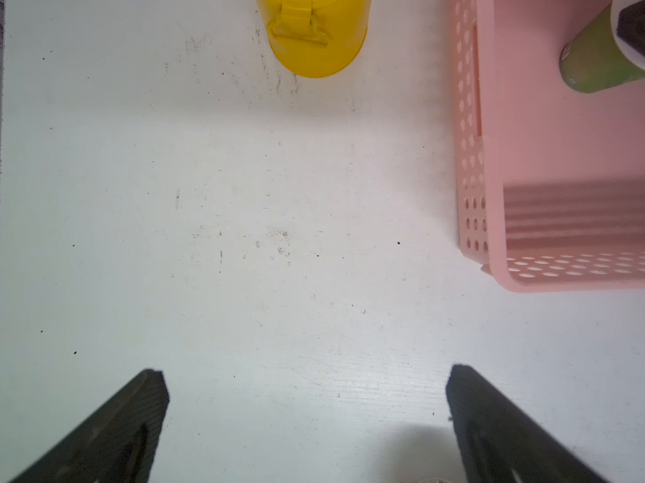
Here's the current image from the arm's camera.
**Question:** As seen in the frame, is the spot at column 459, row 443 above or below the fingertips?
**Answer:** In the frame, the spot at column 459, row 443 is below the fingertips.

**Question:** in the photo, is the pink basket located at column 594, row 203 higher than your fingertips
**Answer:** Yes.

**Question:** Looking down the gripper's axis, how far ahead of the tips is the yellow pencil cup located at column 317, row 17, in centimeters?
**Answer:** About 15.2 centimeters.

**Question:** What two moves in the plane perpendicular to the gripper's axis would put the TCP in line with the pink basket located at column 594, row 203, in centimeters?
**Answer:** Go 24.4 centimeters right and 2.2 centimeters down.

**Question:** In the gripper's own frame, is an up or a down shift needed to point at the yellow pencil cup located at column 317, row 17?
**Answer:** Move up.

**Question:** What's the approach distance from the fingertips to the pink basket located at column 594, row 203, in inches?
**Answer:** 6.7 inches ahead.

